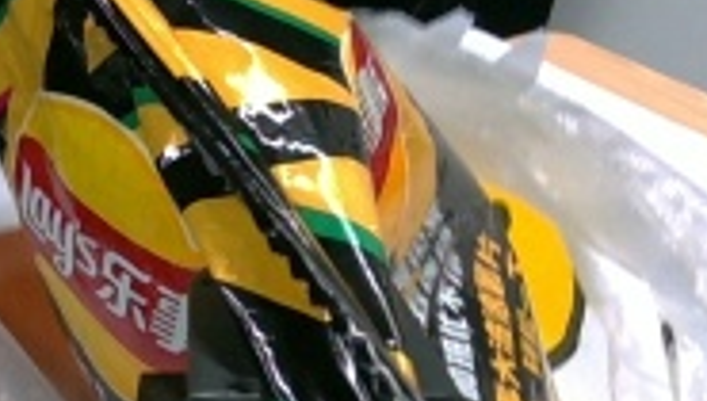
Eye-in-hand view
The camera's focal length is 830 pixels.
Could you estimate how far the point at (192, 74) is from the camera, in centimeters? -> The point at (192, 74) sits about 9.2 cm away.
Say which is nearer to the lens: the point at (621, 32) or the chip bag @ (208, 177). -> Looks like the chip bag @ (208, 177).
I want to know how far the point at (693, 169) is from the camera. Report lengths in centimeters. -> I'd say 45.9 cm.
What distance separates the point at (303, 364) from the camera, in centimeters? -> About 8.1 cm.
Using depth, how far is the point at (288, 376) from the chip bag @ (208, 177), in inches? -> approx 0.9 in
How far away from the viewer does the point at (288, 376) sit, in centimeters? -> I'd estimate 8.1 cm.
